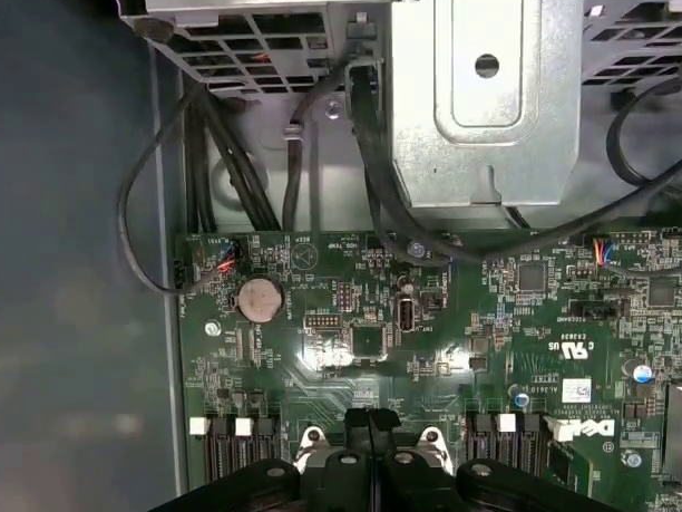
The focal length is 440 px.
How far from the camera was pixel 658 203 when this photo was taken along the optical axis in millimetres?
204

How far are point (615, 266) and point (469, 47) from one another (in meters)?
0.12

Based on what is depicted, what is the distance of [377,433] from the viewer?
13.5 cm

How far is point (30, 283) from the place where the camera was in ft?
0.39

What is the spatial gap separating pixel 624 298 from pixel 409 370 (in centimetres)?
10.2

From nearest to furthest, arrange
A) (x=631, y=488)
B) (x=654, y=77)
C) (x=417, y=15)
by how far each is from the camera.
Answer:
(x=417, y=15), (x=654, y=77), (x=631, y=488)

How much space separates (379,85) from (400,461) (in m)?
0.10

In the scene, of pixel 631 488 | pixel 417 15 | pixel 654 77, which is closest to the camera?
pixel 417 15

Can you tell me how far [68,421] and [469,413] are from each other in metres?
0.16

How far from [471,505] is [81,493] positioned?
4.70 inches

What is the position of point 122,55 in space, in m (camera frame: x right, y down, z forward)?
(-0.082, -0.075, 0.164)

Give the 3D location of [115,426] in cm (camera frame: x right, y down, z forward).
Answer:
(-8.1, 6.1, 15.7)

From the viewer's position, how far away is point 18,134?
0.11 metres

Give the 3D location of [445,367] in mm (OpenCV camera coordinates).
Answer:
(48, 51, 204)

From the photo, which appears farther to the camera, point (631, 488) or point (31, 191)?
point (631, 488)

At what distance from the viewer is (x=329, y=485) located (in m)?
0.10

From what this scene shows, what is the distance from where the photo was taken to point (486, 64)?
0.372ft

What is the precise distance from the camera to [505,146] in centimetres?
11.4

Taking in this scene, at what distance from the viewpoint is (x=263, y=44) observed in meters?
0.14

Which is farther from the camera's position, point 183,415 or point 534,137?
point 183,415

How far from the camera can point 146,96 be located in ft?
0.60

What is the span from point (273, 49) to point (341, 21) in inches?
1.23

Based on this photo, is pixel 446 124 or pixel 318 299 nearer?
pixel 446 124
